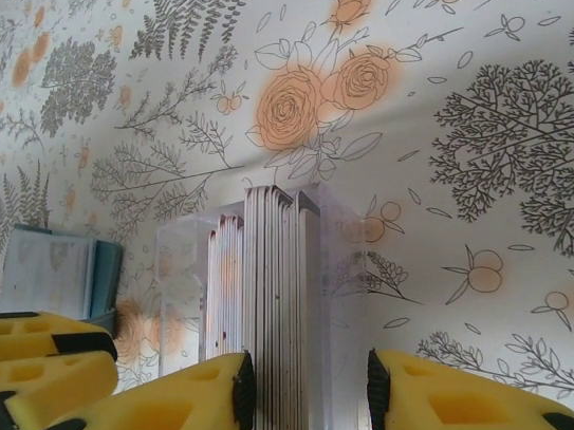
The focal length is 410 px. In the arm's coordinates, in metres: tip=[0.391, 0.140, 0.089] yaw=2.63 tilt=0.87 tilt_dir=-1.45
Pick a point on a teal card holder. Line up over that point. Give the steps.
Teal card holder: pixel (107, 277)
Going straight down, the gripper lands at: (425, 343)
Gap right in the picture ≈ -0.205 m
Gap up in the picture ≈ 0.035 m
Picture right, in the arm's axes = (cos(yaw), sin(yaw)) = (cos(2.63), sin(2.63)) = (-0.872, 0.490)
Picture up, in the arm's axes = (-sin(yaw), cos(yaw)) = (-0.490, -0.872)
Move = gap right × picture right + gap up × picture up = -0.205 × (-0.872, 0.490) + 0.035 × (-0.490, -0.872) = (0.162, -0.131) m
New position = tip + move = (0.391, 0.140) + (0.162, -0.131) = (0.553, 0.009) m
Length of the move = √(0.162² + (-0.131)²) = 0.208 m
Lined up to begin with (within 0.02 m)? 0.208 ≥ 0.02, so no
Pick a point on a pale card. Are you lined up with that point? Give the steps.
Pale card: pixel (48, 272)
Going straight down, the gripper lands at: (425, 343)
Gap right in the picture ≈ -0.271 m
Gap up in the picture ≈ 0.041 m
Picture right, in the arm's axes = (cos(yaw), sin(yaw)) = (cos(2.63), sin(2.63)) = (-0.872, 0.490)
Picture up, in the arm's axes = (-sin(yaw), cos(yaw)) = (-0.490, -0.872)
Move = gap right × picture right + gap up × picture up = -0.271 × (-0.872, 0.490) + 0.041 × (-0.490, -0.872) = (0.216, -0.169) m
New position = tip + move = (0.391, 0.140) + (0.216, -0.169) = (0.607, -0.029) m
Length of the move = √(0.216² + (-0.169)²) = 0.274 m
Lined up (within 0.02 m)? 0.274 ≥ 0.02, so no
